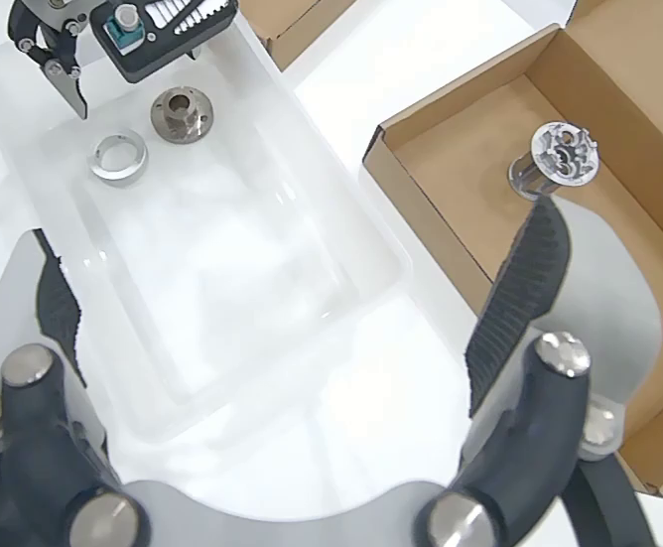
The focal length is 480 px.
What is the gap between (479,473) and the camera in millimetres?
73

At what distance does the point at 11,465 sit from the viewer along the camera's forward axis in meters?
0.071

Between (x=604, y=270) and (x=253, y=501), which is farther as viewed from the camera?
(x=253, y=501)

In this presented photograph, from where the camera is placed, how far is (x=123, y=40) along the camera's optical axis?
0.198 metres

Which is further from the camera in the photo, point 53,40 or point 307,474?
point 307,474

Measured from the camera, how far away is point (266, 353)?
394mm

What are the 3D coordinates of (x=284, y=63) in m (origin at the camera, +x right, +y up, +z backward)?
(-0.045, 0.196, -0.425)

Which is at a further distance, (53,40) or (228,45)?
(228,45)

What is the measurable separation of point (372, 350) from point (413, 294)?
0.058 metres

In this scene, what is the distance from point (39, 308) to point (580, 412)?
0.097m

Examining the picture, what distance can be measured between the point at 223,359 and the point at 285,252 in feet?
0.316

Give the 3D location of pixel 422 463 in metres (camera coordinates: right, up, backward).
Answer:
(0.068, -0.142, -0.397)

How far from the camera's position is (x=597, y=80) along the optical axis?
40.6cm

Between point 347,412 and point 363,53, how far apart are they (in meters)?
0.326

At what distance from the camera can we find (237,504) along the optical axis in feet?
1.234

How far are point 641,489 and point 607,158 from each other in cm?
27.7

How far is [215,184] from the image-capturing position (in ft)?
1.328

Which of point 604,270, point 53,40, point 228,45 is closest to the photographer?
point 604,270

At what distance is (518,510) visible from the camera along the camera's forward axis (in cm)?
6.9

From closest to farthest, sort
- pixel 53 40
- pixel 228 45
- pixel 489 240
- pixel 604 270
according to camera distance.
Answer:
pixel 604 270 < pixel 53 40 < pixel 228 45 < pixel 489 240

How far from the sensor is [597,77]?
0.404 m

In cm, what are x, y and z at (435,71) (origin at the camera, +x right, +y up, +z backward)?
(10.4, 19.5, -44.7)

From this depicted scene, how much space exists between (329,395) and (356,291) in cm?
8.3
